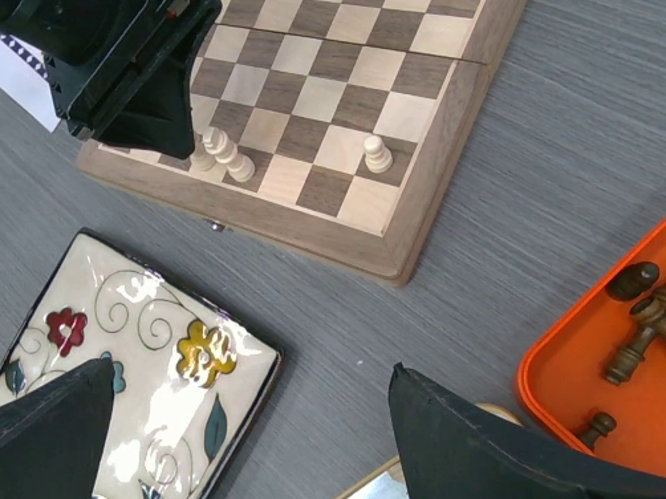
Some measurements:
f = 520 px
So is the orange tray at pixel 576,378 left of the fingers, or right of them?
The answer is right.
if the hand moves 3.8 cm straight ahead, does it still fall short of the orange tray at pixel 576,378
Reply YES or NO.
YES
